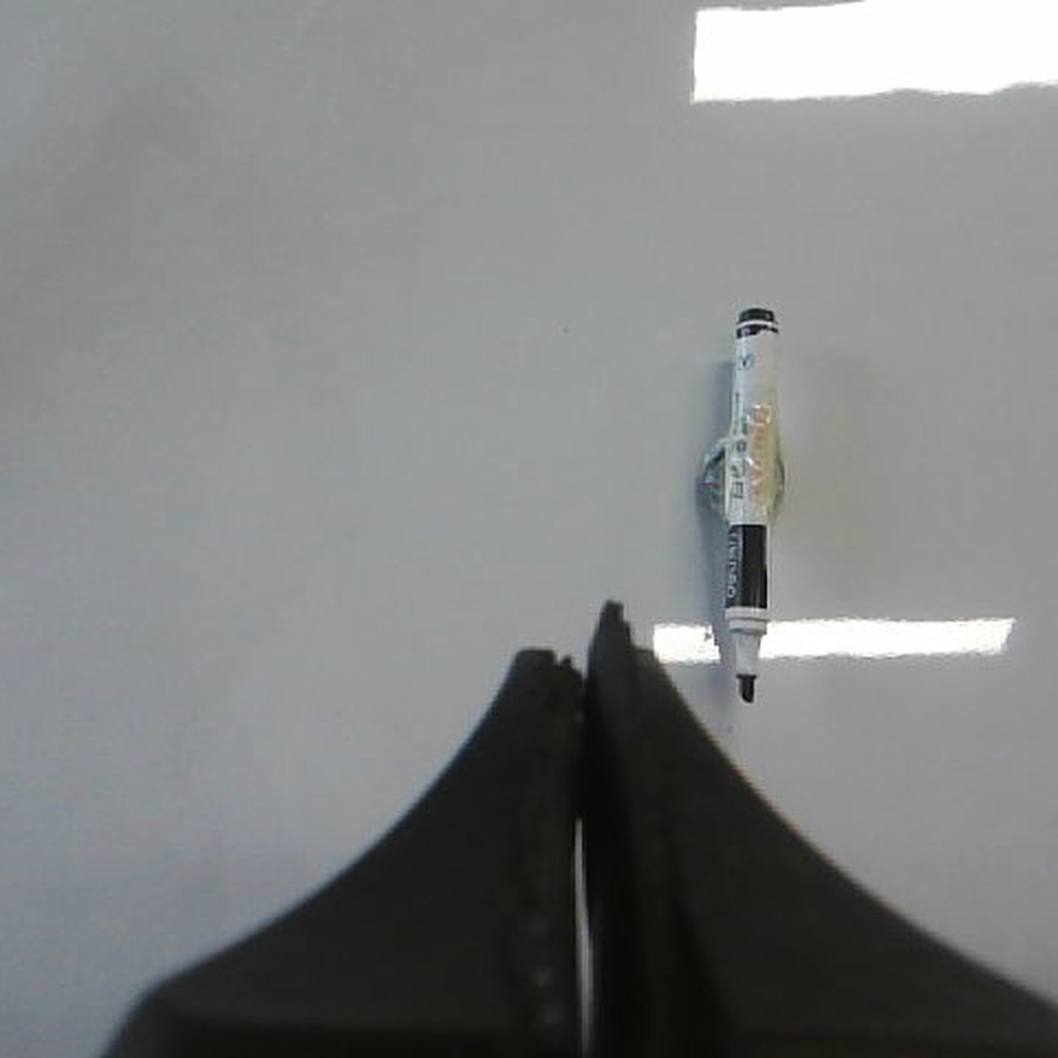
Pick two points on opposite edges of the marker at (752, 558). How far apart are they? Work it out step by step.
Real size ≈ 13.4 cm
Edges: (752, 309), (752, 699)
Apparent size = 699 − 309 = 390 px
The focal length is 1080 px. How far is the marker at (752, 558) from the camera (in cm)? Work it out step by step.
Distance from the camera = focal length × real size / apparent size = 1080 × 13.4 / 390 = 37.1 cm
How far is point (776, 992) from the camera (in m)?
0.059
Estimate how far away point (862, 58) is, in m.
0.431
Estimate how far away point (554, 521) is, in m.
0.384
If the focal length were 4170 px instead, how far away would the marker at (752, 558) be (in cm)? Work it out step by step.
Distance from the camera = focal length × real size / apparent size = 4170 × 13.4 / 390 = 143.3 cm
